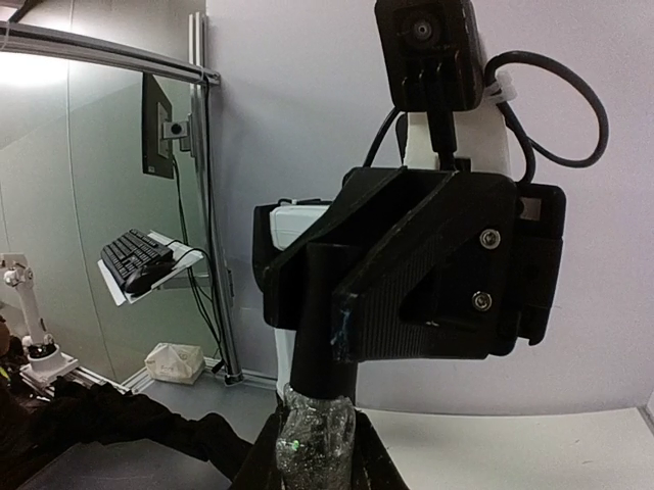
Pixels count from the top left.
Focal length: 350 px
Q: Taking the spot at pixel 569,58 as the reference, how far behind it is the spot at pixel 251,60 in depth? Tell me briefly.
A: Estimated 0.191m.
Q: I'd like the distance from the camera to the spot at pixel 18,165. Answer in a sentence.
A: The depth is 1.624m.
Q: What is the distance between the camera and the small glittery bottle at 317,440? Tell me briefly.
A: 0.072m or so.
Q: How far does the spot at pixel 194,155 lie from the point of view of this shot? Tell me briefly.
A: 0.712m from the camera.
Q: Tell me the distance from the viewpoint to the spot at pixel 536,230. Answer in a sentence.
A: I'd say 0.120m.
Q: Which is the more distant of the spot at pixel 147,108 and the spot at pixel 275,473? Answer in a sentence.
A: It would be the spot at pixel 147,108.
